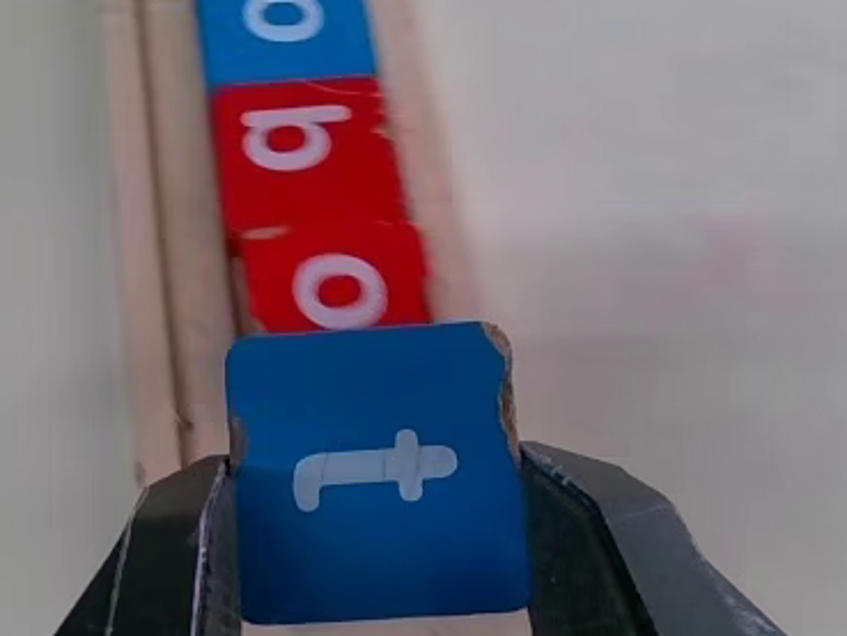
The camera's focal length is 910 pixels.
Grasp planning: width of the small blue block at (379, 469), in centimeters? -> 3.0 cm or so.
